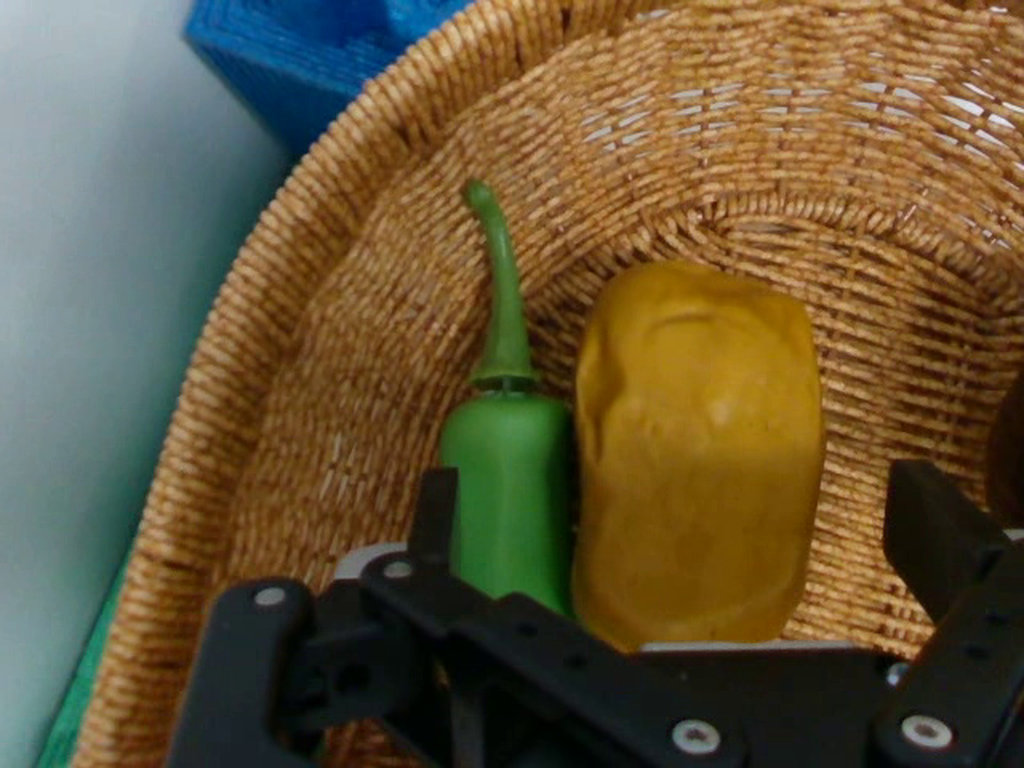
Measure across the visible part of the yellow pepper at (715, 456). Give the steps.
Physical size ≈ 5.0 cm
Edge pixels: (580, 454), (823, 458)
Size in the image = sqrt((823 - 580)^2 + (458 - 454)^2) = 243 px
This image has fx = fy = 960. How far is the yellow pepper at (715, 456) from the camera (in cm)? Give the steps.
Distance = focal length * physical size / size in the image = 960 * 5.0 / 243 = 19.8 cm
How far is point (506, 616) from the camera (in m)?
0.12
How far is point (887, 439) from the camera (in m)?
0.25
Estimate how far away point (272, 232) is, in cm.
18.8
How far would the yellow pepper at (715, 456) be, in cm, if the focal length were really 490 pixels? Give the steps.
Distance = focal length * physical size / size in the image = 490 * 5.0 / 243 = 10.1 cm
